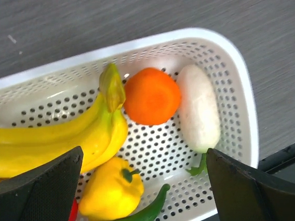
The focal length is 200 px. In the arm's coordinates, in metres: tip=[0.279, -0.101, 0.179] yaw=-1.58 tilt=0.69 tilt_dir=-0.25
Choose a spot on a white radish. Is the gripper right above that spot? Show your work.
White radish: pixel (199, 109)
Where the gripper would land: (129, 120)
Offset right in the image ≈ 0.091 m
Offset up in the image ≈ 0.014 m
Image right, in the arm's axes = (cos(yaw), sin(yaw)) = (cos(-1.58), sin(-1.58)) = (-0.009, -1.000)
Image up, in the arm's axes = (-sin(yaw), cos(yaw)) = (1.000, -0.009)
Move = offset right * image right + offset up * image up = 0.091 * (-0.009, -1.000) + 0.014 * (1.000, -0.009) = (0.013, -0.091) m
Goal = tip + move = (0.279, -0.101) + (0.013, -0.091) = (0.292, -0.192) m
Distance to move = sqrt(0.013^2 + (-0.091)^2) = 0.092 m
Lined up (within 0.02 m)? 0.092 >= 0.02, so no
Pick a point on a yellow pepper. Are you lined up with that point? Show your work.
Yellow pepper: pixel (108, 190)
Where the gripper would land: (129, 120)
Offset right in the image ≈ -0.030 m
Offset up in the image ≈ -0.083 m
Image right, in the arm's axes = (cos(yaw), sin(yaw)) = (cos(-1.58), sin(-1.58)) = (-0.009, -1.000)
Image up, in the arm's axes = (-sin(yaw), cos(yaw)) = (1.000, -0.009)
Move = offset right * image right + offset up * image up = -0.030 * (-0.009, -1.000) + (-0.083) * (1.000, -0.009) = (-0.083, 0.031) m
Goal = tip + move = (0.279, -0.101) + (-0.083, 0.031) = (0.196, -0.070) m
Distance to move = sqrt((-0.083)^2 + 0.031^2) = 0.089 m
Lined up (within 0.02 m)? 0.089 >= 0.02, so no
